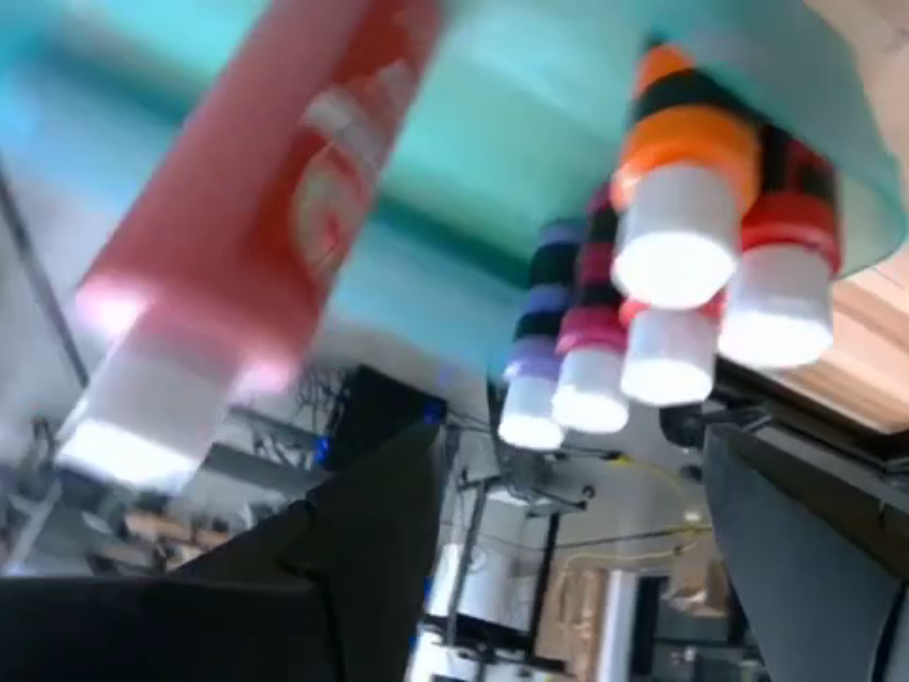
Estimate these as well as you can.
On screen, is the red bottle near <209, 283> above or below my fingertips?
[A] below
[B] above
B

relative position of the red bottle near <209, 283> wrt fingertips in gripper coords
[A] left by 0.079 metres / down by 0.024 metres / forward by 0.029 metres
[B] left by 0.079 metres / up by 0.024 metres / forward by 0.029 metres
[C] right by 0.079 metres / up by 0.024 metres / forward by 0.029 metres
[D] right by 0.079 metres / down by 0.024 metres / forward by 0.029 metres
B

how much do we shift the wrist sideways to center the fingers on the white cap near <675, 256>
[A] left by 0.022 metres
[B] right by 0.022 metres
B

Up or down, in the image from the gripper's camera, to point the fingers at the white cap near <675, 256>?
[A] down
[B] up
B

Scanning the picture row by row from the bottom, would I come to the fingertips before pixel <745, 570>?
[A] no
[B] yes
A

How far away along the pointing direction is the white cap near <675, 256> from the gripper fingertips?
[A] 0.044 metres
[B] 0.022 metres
A

